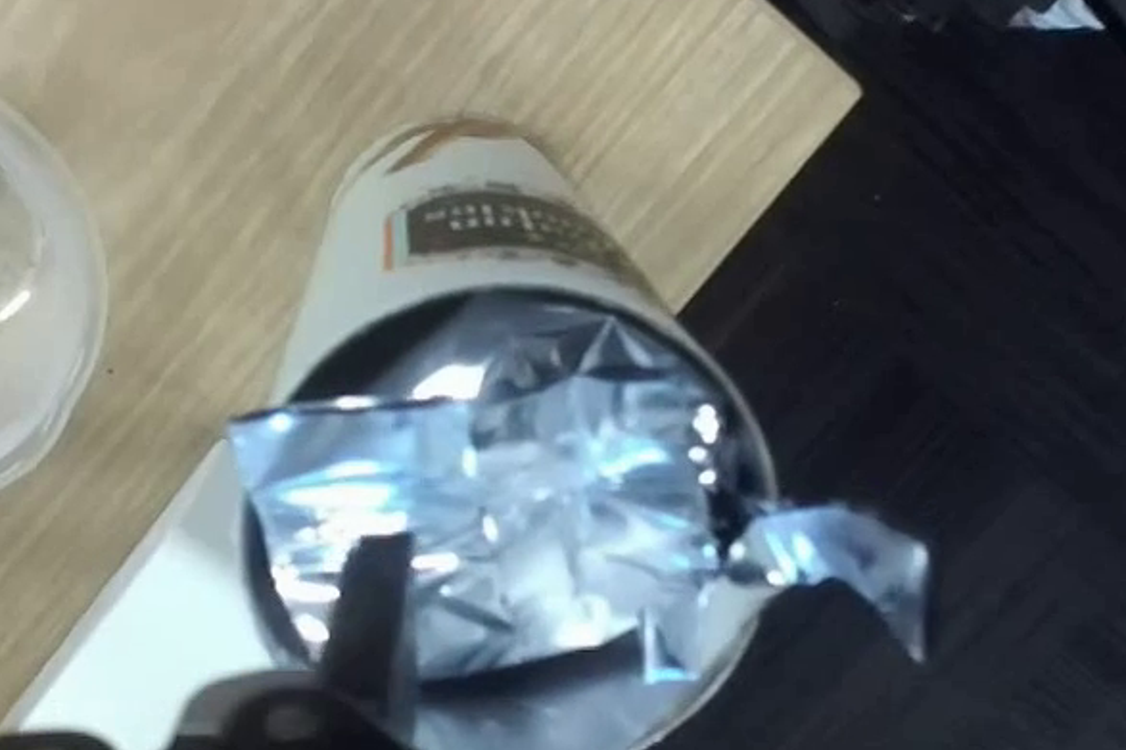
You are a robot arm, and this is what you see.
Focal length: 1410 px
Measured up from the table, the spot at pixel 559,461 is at 20.4 centimeters.
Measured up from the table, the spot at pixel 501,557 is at 20.4 centimeters.
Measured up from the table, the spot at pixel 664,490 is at 20.6 centimeters.
